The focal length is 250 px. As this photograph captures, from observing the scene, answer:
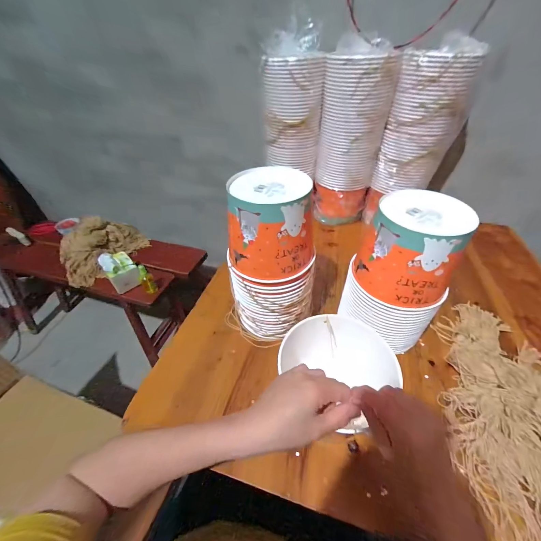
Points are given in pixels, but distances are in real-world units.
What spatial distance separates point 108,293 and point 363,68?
3.748 ft

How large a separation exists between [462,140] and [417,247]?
617 mm

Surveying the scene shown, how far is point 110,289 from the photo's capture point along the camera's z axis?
102.8 cm

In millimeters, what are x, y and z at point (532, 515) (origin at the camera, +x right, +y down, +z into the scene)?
(336, 315, 314)

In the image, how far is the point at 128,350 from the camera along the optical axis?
155.6 centimetres

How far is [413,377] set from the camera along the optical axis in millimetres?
456

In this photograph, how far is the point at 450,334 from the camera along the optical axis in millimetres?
509

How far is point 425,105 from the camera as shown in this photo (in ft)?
1.845

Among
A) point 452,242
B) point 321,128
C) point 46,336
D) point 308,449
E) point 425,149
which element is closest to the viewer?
point 452,242

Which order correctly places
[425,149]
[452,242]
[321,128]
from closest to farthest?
1. [452,242]
2. [425,149]
3. [321,128]

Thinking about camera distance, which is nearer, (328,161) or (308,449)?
(308,449)

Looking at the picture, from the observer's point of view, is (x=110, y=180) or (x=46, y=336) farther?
(x=46, y=336)

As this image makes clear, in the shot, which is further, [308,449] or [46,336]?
[46,336]

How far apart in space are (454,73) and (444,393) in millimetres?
637

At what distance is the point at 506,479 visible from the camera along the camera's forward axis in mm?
340

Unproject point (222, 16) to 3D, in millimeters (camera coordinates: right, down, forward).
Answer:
(-163, -869, 840)

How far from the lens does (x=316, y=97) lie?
632mm

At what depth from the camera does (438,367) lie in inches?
18.30

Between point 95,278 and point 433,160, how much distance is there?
3.930ft

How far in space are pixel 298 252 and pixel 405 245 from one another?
152mm

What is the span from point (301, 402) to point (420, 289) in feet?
0.813

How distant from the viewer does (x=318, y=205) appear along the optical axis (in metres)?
0.809

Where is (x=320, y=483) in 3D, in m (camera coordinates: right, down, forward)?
(0.071, 0.303, 0.349)
